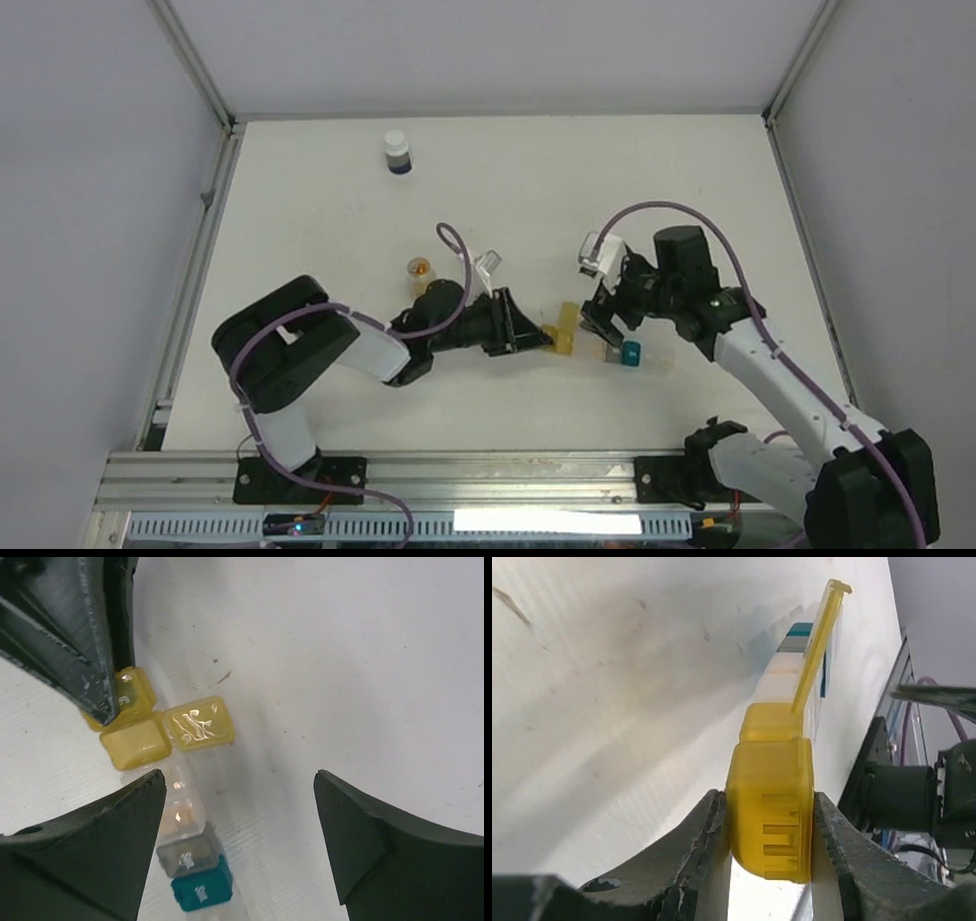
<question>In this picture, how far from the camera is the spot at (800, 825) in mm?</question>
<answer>123</answer>
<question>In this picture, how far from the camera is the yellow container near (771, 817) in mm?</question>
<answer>123</answer>
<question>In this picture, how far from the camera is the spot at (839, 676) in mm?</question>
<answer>379</answer>
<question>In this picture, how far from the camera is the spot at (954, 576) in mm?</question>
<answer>551</answer>
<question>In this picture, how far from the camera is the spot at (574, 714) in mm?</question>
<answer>158</answer>
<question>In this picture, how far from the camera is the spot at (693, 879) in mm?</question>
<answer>77</answer>
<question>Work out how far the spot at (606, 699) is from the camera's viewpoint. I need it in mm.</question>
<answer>170</answer>
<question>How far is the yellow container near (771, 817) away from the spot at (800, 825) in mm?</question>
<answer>9</answer>
